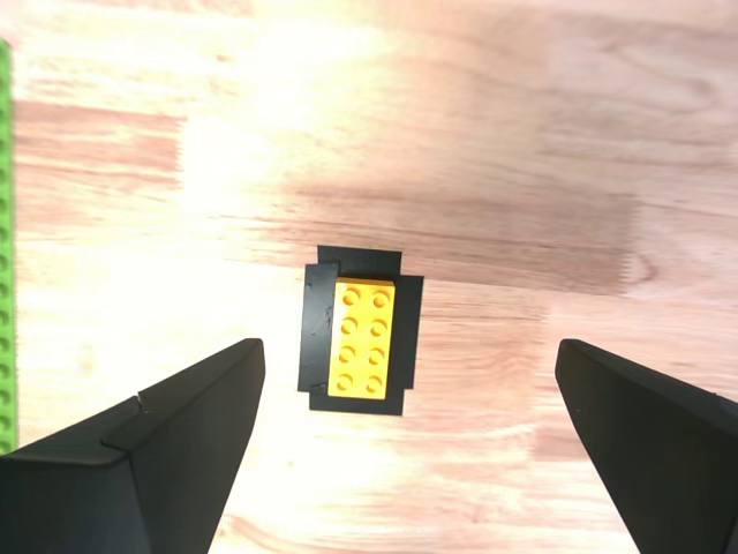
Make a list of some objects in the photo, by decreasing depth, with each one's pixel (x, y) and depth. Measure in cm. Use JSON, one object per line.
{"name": "green lego plate", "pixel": [8, 386], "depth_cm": 27.1}
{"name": "black tape", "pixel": [333, 262], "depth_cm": 26.9}
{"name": "yellow lego brick", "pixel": [363, 308], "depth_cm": 25.3}

